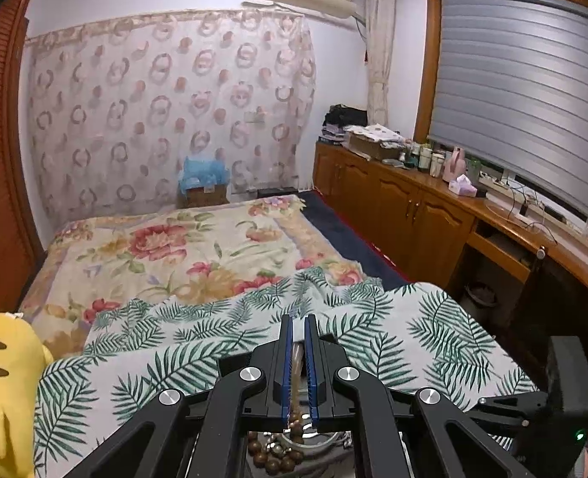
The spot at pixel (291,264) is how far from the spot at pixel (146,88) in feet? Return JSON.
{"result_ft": 5.3}
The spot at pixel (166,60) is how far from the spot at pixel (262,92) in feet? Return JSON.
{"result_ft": 2.6}
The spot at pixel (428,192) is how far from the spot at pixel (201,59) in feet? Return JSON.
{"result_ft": 5.8}
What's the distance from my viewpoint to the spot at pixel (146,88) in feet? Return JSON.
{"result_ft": 4.6}
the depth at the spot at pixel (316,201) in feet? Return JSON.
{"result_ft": 4.9}
